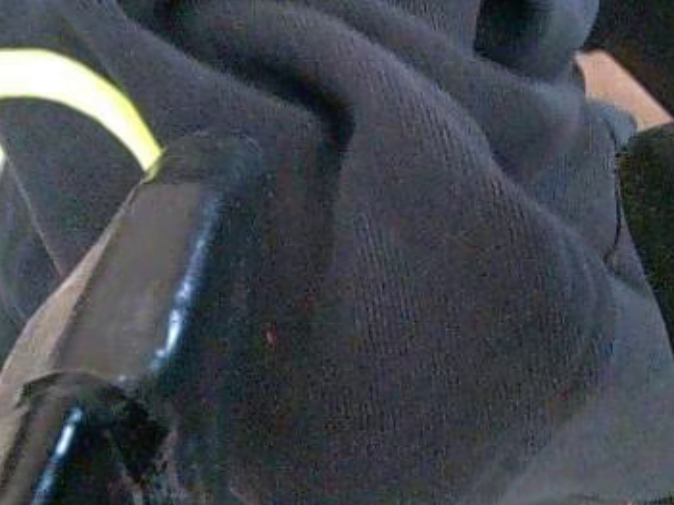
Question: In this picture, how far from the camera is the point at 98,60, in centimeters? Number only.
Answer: 11.4

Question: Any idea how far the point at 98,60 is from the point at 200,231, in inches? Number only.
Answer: 2.1

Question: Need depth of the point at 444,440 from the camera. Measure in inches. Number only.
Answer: 4.2

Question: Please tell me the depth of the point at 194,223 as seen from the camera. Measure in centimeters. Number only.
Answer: 7.5

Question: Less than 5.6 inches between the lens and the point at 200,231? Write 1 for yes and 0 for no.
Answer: 1

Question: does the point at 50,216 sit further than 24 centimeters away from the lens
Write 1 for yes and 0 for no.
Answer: 0

